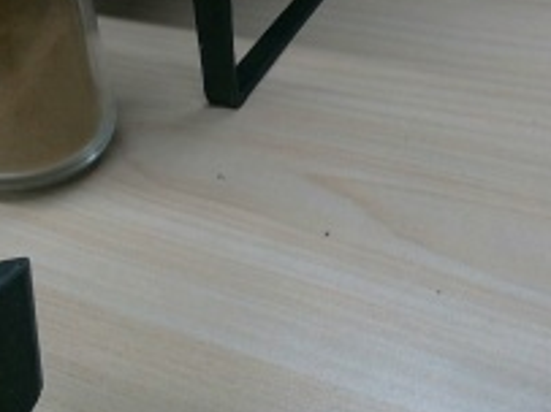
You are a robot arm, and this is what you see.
farther object (the surface at (99, 369) | the surface at (451, 253)): the surface at (451, 253)
depth to the surface at (55, 39): 16.9 cm
distance from camera to the surface at (118, 277): 16.5 cm
distance the surface at (451, 253) to the surface at (544, 304): 2.8 cm
the surface at (375, 14) depth from viewpoint: 29.2 cm
